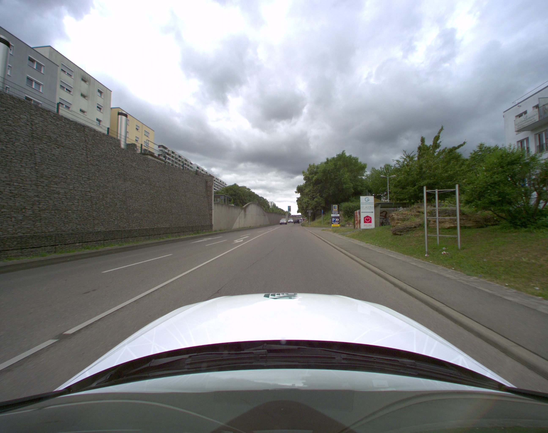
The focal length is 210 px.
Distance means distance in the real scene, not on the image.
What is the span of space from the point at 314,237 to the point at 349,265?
9.29m

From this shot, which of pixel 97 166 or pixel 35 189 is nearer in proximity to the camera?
pixel 35 189

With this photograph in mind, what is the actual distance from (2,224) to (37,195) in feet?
4.93

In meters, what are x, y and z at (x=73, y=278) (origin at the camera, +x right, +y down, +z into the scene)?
(-5.47, 1.66, 5.49)

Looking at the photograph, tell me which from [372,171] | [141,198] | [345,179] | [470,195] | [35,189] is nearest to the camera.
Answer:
[470,195]

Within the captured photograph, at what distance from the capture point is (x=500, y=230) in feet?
22.8

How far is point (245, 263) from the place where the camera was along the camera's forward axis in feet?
22.9

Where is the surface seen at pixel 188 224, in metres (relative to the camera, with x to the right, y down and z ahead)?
(-7.92, 0.80, 18.22)

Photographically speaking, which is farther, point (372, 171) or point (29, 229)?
point (372, 171)

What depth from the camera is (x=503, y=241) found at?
6.02 meters

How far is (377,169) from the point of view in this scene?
189ft

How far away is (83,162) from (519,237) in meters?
17.5

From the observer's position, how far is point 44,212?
27.6ft

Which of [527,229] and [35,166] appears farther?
[35,166]

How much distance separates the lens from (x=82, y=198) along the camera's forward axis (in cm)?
990

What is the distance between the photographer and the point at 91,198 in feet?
34.1

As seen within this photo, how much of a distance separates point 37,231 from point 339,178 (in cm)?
3806

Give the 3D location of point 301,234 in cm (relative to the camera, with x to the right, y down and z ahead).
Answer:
(205, 169, 1775)

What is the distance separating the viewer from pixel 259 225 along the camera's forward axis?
43.3m

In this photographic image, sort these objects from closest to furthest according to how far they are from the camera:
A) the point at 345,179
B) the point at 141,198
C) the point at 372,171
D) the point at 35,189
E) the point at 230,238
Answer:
the point at 35,189 < the point at 141,198 < the point at 230,238 < the point at 345,179 < the point at 372,171

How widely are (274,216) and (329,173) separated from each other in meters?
26.2

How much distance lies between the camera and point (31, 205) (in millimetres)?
8015

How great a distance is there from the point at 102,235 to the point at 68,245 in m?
1.53
